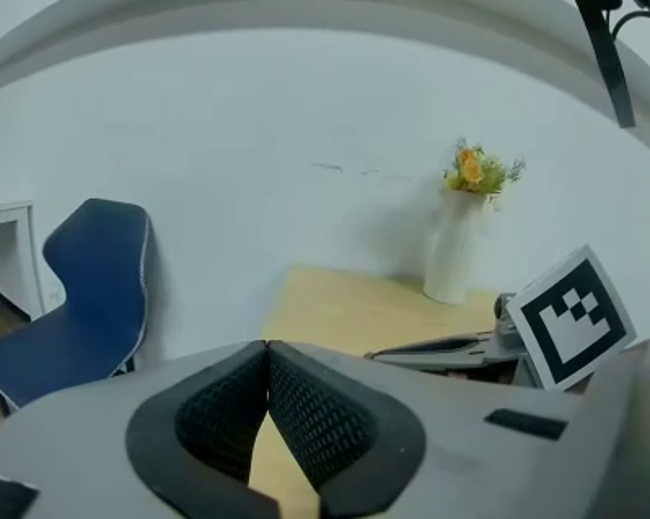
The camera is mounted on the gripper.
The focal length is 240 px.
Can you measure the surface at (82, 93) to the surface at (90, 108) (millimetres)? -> 90
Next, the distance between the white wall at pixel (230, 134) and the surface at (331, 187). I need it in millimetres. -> 308
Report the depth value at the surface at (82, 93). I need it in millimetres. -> 478
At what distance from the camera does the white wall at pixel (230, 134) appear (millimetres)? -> 563
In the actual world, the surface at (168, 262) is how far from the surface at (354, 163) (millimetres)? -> 634
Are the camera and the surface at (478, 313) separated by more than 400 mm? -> yes
